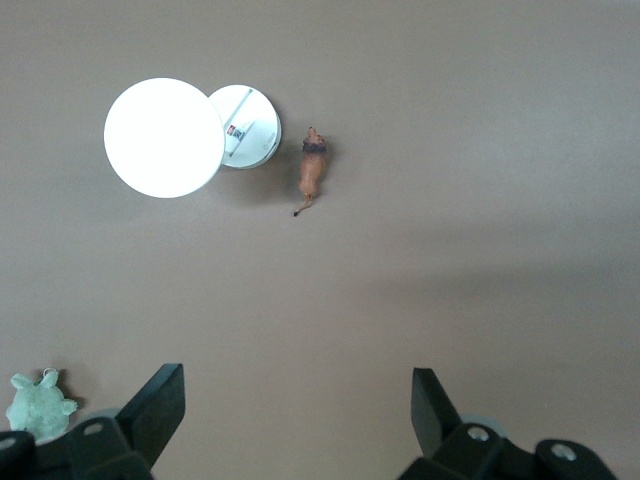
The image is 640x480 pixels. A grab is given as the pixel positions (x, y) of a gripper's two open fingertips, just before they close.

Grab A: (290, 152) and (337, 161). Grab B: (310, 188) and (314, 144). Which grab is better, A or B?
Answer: A

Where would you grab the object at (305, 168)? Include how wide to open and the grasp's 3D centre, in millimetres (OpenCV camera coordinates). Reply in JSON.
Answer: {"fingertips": [[295, 162], [329, 170]], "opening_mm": 51, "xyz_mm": [-16, -113, 563]}

